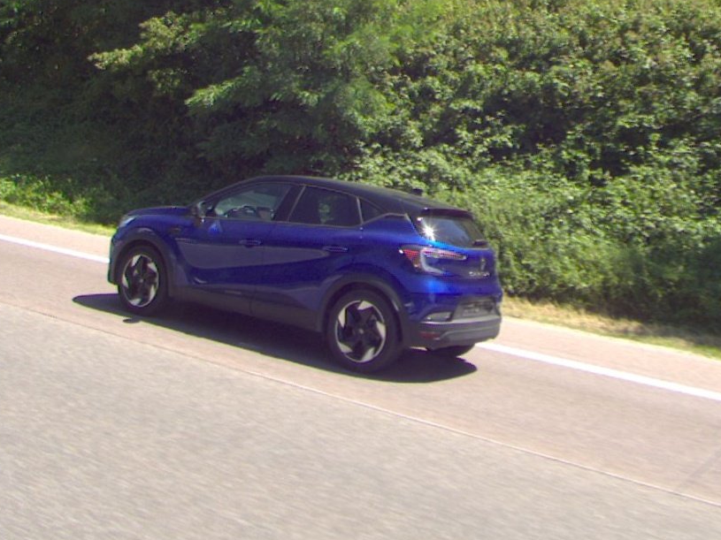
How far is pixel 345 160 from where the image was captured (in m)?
20.3

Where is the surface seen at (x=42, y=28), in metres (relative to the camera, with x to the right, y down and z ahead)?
(-11.04, -8.07, 30.05)

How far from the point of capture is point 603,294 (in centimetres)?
1471

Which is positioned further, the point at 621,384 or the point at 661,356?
the point at 661,356

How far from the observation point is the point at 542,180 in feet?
59.9

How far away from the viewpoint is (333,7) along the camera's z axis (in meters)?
19.2

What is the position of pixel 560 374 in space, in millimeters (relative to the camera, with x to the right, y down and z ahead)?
(1983, 980, 8679)

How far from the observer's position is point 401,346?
7.33 m

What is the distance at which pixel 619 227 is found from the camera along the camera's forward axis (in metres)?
16.2

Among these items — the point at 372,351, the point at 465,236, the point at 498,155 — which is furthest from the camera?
the point at 498,155

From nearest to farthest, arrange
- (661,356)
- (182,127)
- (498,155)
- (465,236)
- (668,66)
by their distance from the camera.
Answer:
(465,236)
(661,356)
(668,66)
(498,155)
(182,127)

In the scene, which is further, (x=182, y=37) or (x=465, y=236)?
(x=182, y=37)

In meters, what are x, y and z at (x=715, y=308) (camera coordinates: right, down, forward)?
(5.58, 0.58, 13.67)

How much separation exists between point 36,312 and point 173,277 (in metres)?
1.28

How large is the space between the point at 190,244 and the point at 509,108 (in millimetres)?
13890

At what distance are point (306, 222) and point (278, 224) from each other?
0.94 feet

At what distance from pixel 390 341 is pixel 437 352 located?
485mm

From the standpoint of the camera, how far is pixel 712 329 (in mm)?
13679

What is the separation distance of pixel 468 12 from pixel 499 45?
6.73 feet

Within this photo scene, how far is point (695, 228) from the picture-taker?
15495mm

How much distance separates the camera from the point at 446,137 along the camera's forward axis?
67.5 ft

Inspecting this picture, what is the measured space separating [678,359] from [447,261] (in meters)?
5.12

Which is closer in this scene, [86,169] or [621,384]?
[621,384]
